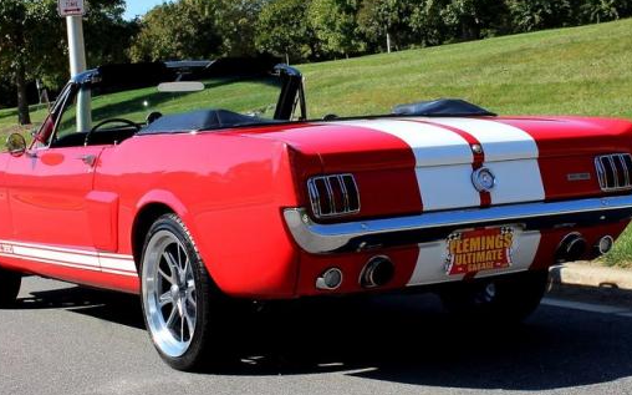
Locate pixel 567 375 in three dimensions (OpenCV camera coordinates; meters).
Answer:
(1.17, 0.83, 4.95)

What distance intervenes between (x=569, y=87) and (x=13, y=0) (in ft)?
60.3

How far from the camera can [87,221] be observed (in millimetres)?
5907

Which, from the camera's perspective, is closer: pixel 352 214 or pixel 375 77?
pixel 352 214

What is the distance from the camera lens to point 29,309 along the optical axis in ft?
24.6

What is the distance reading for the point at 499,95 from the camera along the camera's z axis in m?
24.0

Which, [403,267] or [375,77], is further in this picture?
[375,77]

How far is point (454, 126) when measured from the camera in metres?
5.18

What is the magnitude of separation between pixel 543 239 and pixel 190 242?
5.44 ft

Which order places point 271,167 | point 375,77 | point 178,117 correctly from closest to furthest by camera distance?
point 271,167, point 178,117, point 375,77

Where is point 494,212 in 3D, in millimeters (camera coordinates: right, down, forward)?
(807, 68, 4817)

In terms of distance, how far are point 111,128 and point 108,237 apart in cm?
106

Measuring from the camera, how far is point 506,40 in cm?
3939

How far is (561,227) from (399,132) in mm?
892

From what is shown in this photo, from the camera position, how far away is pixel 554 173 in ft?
16.5

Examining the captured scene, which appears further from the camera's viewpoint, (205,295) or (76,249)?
(76,249)

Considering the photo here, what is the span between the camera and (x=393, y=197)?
15.1ft

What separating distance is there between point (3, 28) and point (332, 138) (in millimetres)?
30821

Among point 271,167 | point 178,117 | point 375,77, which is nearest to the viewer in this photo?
point 271,167

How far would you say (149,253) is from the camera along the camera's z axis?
5.39 meters

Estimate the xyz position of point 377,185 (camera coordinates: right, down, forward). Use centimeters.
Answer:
(27, -5, 460)

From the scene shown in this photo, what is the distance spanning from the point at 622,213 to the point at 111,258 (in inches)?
106

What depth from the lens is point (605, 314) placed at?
20.9ft
